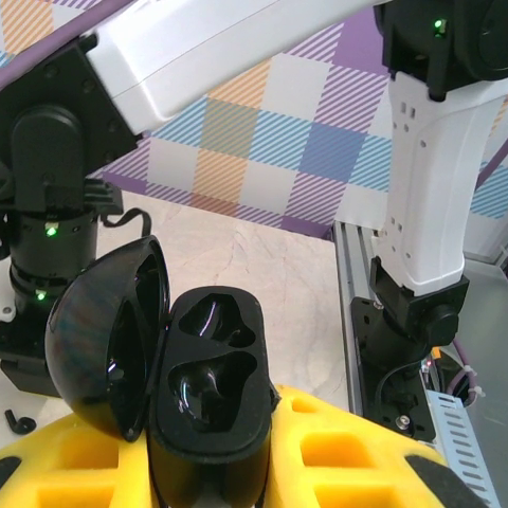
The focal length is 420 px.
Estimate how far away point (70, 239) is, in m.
0.26
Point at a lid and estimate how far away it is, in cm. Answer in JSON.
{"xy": [105, 323], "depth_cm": 7.1}
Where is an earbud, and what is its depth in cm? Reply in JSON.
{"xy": [22, 425], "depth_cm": 35.7}
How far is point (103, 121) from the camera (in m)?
0.21
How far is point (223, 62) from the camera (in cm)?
21.4
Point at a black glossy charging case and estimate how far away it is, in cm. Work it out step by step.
Position in the image: (180, 373)
Opposite edges: (84, 271), (267, 460)
Span in the image = sqrt((267 - 84)^2 + (460 - 271)^2) = 263 px
Physical span ≈ 4.8 cm
Depth = focal length * physical span / span in the image = 420 * 4.8 / 263 = 7.7 cm
